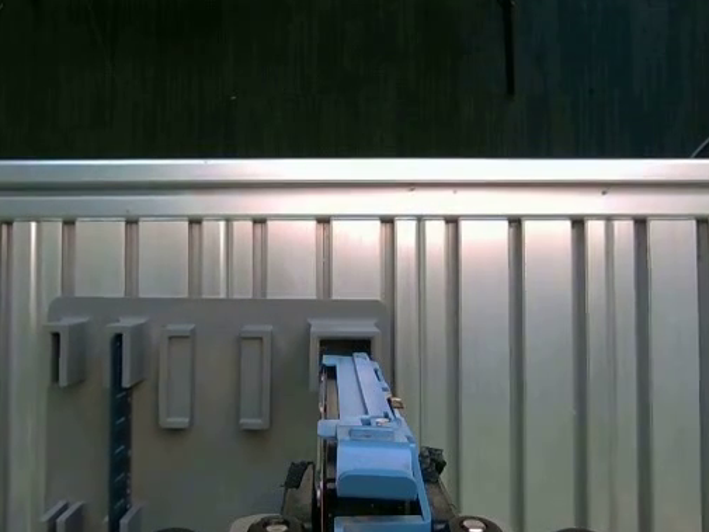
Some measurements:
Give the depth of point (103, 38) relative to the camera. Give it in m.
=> 1.137 m.
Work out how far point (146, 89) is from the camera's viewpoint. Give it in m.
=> Looks like 1.141 m.
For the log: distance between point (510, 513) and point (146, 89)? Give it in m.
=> roughly 1.091 m
